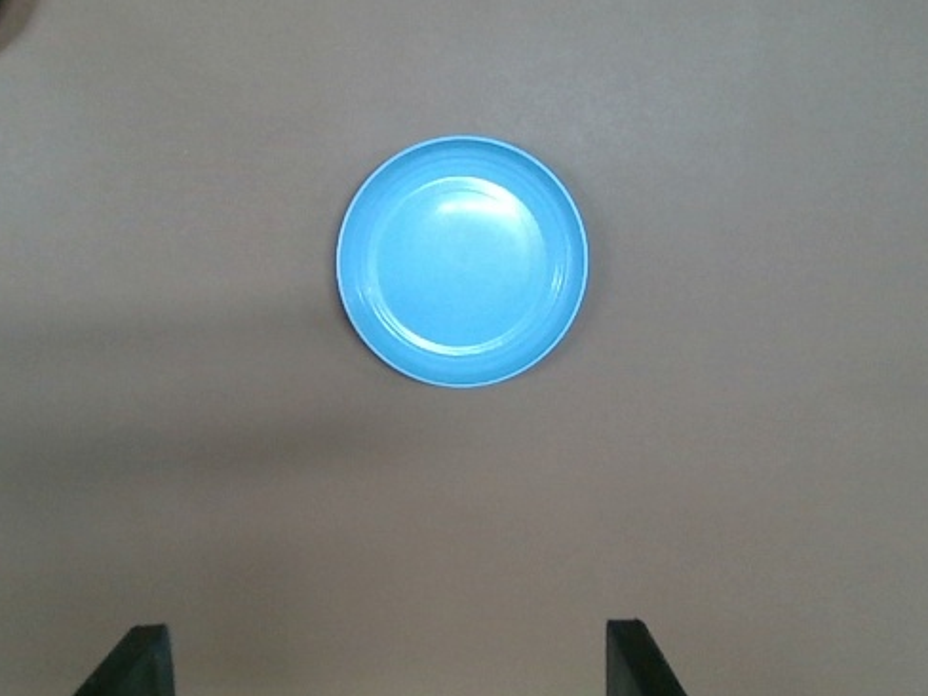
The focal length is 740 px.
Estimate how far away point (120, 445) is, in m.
0.635
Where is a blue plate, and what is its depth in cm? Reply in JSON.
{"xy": [463, 261], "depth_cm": 59.6}
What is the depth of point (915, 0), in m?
0.557
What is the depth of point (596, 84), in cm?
57.1
